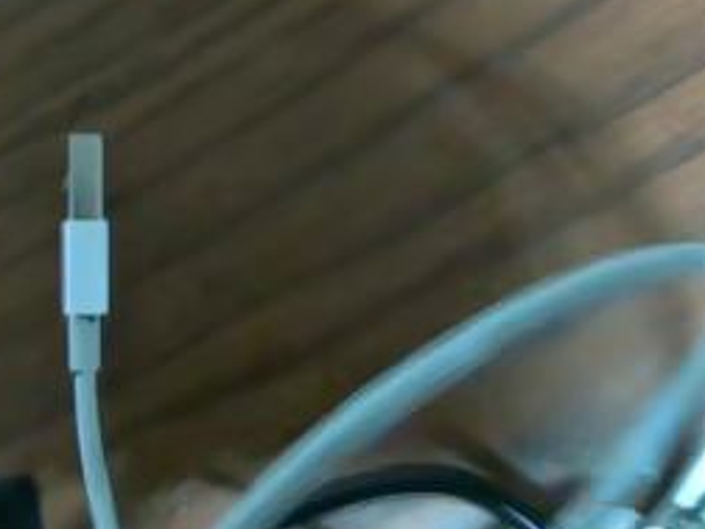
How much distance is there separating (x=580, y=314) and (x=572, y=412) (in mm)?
16

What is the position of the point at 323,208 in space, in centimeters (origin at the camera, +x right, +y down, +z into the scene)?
(-0.4, -0.9, 14.4)

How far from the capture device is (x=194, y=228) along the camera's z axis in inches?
5.69

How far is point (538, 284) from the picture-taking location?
14.4 centimetres

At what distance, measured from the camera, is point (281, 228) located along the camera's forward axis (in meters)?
0.14

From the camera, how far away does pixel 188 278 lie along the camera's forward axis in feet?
0.47

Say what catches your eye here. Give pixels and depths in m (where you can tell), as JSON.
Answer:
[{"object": "shorter white cord", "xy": [99, 452]}, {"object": "white plug", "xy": [85, 242], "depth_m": 0.145}]

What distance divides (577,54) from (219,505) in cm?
9.1

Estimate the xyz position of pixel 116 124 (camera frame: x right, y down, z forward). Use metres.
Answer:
(-0.037, -0.022, 0.145)

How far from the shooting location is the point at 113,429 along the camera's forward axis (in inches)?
5.70

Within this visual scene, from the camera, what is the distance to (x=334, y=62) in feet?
0.47

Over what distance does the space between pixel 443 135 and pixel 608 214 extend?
0.096 ft

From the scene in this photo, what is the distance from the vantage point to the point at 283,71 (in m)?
0.14

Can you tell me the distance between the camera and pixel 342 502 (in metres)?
0.14

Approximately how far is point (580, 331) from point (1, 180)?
9.4 cm
